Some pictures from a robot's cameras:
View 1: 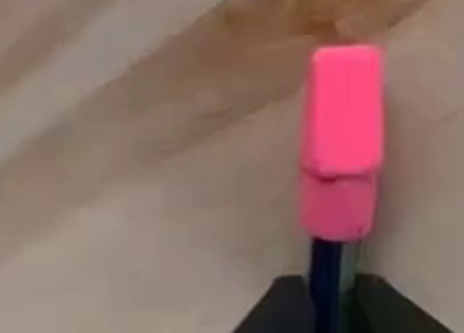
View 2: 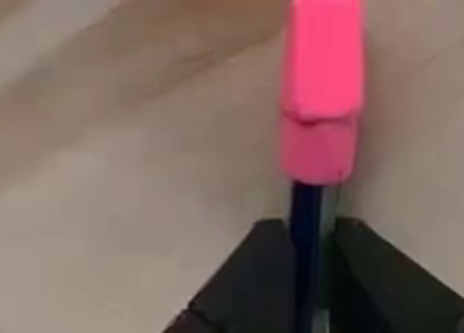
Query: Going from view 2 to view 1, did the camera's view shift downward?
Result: no
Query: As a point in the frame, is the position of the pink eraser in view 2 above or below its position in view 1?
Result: above
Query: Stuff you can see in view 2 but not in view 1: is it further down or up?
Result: down
